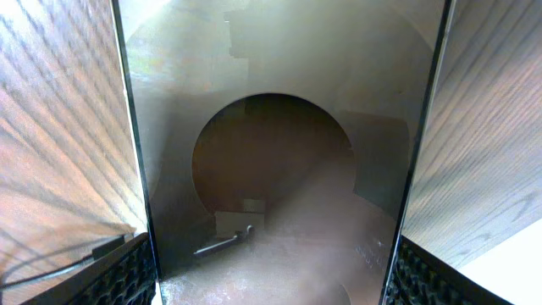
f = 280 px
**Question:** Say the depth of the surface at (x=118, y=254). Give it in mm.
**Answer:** 76 mm

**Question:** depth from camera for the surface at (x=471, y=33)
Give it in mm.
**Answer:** 130 mm

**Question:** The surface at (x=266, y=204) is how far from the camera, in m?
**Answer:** 0.082 m

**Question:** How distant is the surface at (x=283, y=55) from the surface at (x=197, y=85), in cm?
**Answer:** 2.4 cm

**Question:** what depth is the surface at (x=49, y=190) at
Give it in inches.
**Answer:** 6.2 in

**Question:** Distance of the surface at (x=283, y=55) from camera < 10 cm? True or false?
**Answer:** true

